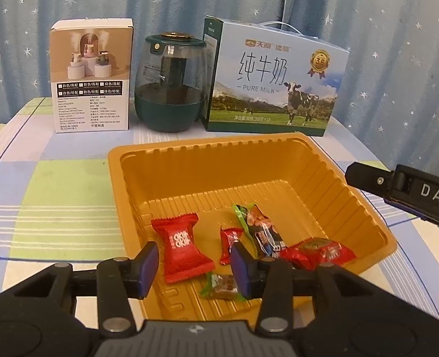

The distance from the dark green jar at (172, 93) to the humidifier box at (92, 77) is 13.5 centimeters.
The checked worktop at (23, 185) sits 28.7 centimeters from the camera.
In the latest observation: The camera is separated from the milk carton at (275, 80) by 45.9 centimeters.
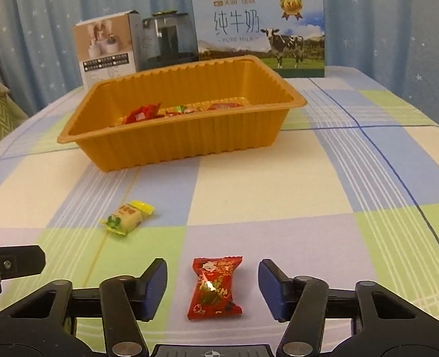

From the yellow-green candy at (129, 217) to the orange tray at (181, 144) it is 11.1 centimeters.
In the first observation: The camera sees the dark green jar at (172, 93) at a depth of 42.4 centimeters.
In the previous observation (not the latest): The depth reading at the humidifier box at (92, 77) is 36.7 centimeters.
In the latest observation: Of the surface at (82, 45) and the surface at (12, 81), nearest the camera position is the surface at (82, 45).
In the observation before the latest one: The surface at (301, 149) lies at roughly 36.6 centimeters from the camera.
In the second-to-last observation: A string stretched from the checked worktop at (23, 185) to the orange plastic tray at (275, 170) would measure 34.9 centimeters.
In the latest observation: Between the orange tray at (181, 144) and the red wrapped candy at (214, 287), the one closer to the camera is the red wrapped candy.
